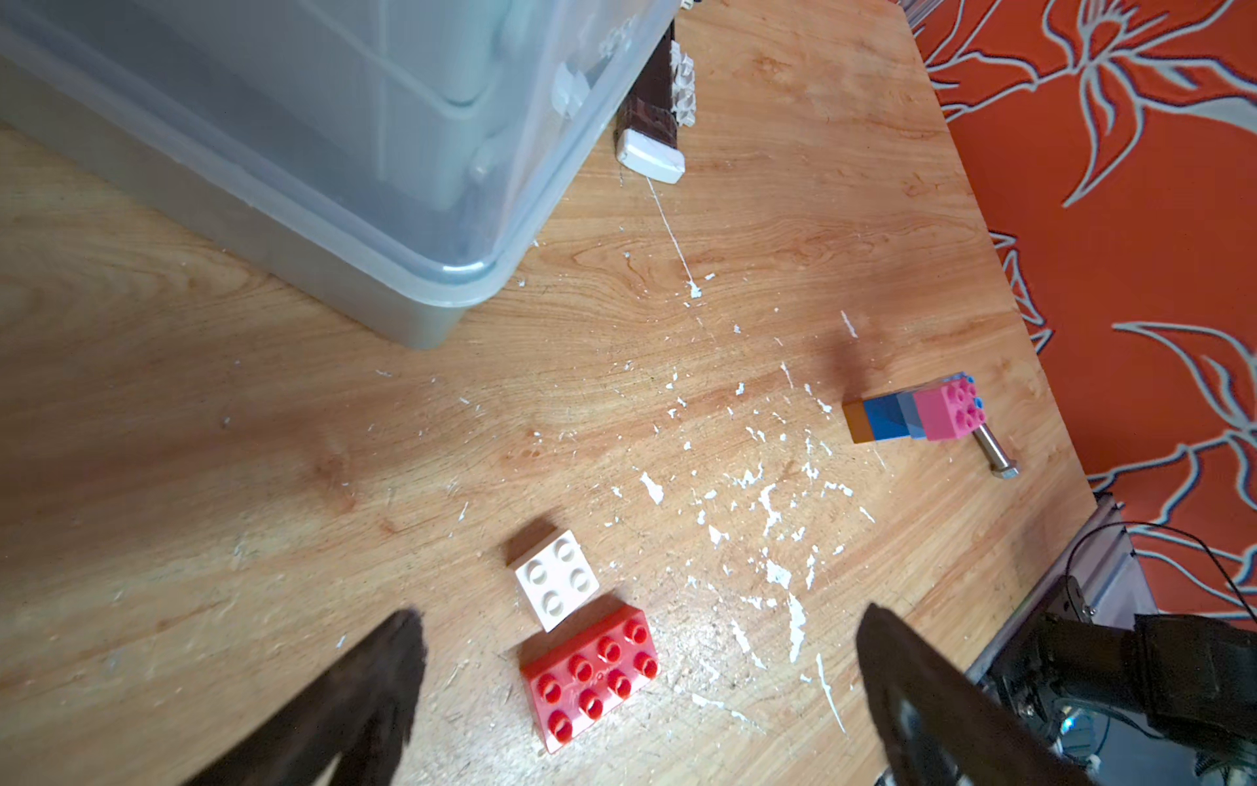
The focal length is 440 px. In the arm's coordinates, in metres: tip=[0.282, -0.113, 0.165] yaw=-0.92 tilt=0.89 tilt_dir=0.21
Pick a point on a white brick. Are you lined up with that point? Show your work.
White brick: pixel (556, 578)
Going straight down, the gripper lands at: (496, 575)
Error right in the image ≈ 0.024 m
Error up in the image ≈ -0.001 m
Image right, in the arm's axes = (cos(yaw), sin(yaw)) = (cos(-0.92), sin(-0.92)) = (0.606, -0.796)
Image up, in the arm's axes = (-sin(yaw), cos(yaw)) = (0.796, 0.606)
Move = error right × image right + error up × image up = 0.024 × (0.606, -0.796) + (-0.001) × (0.796, 0.606) = (0.014, -0.020) m
Target = tip + move = (0.282, -0.113) + (0.014, -0.020) = (0.296, -0.133) m
Length of the move = √(0.014² + (-0.020)²) = 0.024 m
Lined up (within 0.02 m)? 0.024 ≥ 0.02, so no
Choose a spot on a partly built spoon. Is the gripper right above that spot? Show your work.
Partly built spoon: pixel (912, 414)
Going straight down, the gripper lands at: (496, 575)
Error right in the image ≈ 0.261 m
Error up in the image ≈ 0.092 m
Image right, in the arm's axes = (cos(yaw), sin(yaw)) = (cos(-0.92), sin(-0.92)) = (0.606, -0.796)
Image up, in the arm's axes = (-sin(yaw), cos(yaw)) = (0.796, 0.606)
Move = error right × image right + error up × image up = 0.261 × (0.606, -0.796) + 0.092 × (0.796, 0.606) = (0.231, -0.152) m
Target = tip + move = (0.282, -0.113) + (0.231, -0.152) = (0.513, -0.265) m
Length of the move = √(0.231² + (-0.152)²) = 0.277 m
Lined up (within 0.02 m)? 0.277 ≥ 0.02, so no
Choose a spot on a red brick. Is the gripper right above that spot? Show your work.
Red brick: pixel (591, 678)
Going straight down, the gripper lands at: (496, 575)
Error right in the image ≈ 0.044 m
Error up in the image ≈ -0.044 m
Image right, in the arm's axes = (cos(yaw), sin(yaw)) = (cos(-0.92), sin(-0.92)) = (0.606, -0.796)
Image up, in the arm's axes = (-sin(yaw), cos(yaw)) = (0.796, 0.606)
Move = error right × image right + error up × image up = 0.044 × (0.606, -0.796) + (-0.044) × (0.796, 0.606) = (-0.008, -0.062) m
Target = tip + move = (0.282, -0.113) + (-0.008, -0.062) = (0.274, -0.175) m
Length of the move = √((-0.008)² + (-0.062)²) = 0.063 m
Lined up (within 0.02 m)? 0.063 ≥ 0.02, so no
